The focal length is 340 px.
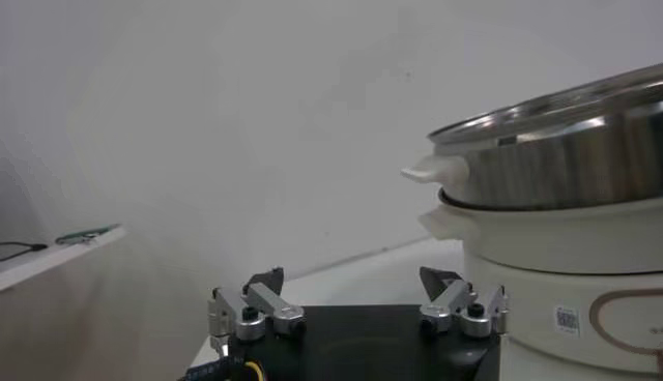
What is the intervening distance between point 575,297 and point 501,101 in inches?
19.56

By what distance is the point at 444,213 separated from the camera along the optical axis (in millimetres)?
357

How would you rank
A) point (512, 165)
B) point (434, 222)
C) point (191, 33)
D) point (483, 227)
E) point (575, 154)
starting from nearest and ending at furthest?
point (575, 154)
point (512, 165)
point (483, 227)
point (434, 222)
point (191, 33)

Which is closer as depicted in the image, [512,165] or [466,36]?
[512,165]

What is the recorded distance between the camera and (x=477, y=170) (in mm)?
302

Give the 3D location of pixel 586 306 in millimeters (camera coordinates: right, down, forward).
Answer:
(198, 86, 262)

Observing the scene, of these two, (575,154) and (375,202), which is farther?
(375,202)

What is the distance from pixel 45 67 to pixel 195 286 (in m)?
0.502

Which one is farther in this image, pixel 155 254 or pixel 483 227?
pixel 155 254

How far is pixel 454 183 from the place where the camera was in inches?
12.87

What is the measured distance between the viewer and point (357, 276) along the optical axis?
613 mm

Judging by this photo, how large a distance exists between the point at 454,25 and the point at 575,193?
0.507 m

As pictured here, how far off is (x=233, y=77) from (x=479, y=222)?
523 mm

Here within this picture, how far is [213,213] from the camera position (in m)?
0.684

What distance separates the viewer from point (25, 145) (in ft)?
2.153

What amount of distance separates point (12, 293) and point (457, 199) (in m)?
0.888

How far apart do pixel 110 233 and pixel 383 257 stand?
18.76 inches

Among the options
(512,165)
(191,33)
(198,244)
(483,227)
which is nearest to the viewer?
(512,165)

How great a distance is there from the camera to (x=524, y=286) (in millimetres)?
296

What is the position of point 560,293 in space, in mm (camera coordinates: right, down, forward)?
(185, 79, 273)

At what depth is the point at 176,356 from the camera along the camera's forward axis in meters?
0.730

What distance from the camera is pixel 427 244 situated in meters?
0.665

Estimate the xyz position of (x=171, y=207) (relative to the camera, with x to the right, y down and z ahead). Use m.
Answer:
(-0.320, 0.023, 0.680)
